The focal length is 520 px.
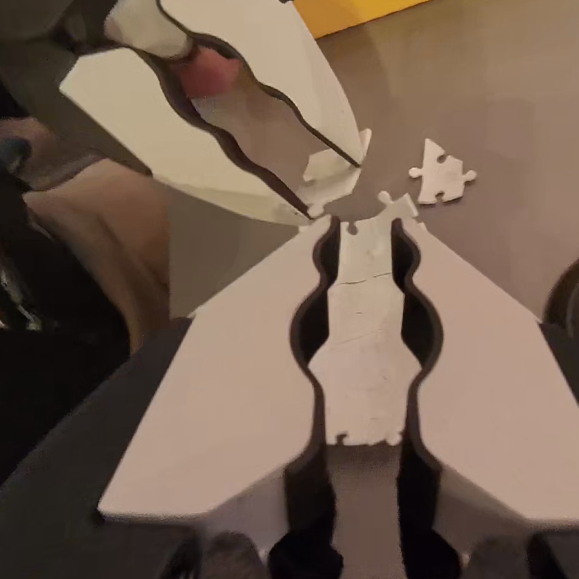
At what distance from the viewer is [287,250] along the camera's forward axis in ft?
0.379

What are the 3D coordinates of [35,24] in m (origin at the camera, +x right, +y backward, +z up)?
(-0.078, -0.176, 0.085)

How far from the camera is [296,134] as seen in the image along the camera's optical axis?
0.337m

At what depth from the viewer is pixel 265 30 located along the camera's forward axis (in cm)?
16.7

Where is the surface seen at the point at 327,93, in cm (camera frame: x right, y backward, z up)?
(1.4, -17.0, 6.6)

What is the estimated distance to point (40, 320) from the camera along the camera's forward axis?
0.308 m

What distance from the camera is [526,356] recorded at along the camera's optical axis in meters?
0.082

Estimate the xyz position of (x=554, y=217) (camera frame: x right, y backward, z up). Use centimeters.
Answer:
(12.6, -22.8, 3.5)

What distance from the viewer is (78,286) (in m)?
0.343

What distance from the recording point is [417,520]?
0.206m

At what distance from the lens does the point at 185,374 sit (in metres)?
0.086

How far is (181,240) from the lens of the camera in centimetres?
34.7
